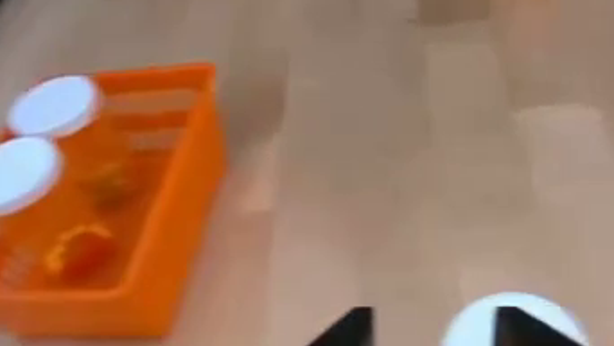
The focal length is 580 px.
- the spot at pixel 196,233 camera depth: 12.2 inches
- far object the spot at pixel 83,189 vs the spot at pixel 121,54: the spot at pixel 121,54
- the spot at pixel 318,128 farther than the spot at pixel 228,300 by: 3.0 inches
